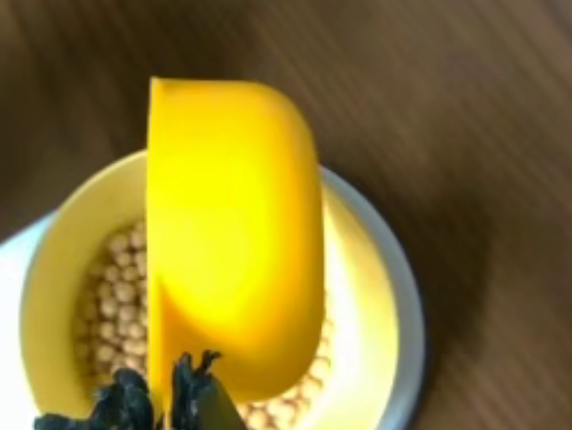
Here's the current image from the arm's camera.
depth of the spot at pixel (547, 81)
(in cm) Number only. 35.6
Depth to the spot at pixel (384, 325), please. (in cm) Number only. 24.2
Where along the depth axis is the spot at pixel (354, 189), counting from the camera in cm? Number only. 31.0
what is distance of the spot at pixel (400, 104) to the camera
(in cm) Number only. 34.7
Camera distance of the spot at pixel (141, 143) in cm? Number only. 33.0
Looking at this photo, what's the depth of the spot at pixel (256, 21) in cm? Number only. 35.1
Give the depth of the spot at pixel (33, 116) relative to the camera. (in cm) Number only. 33.0
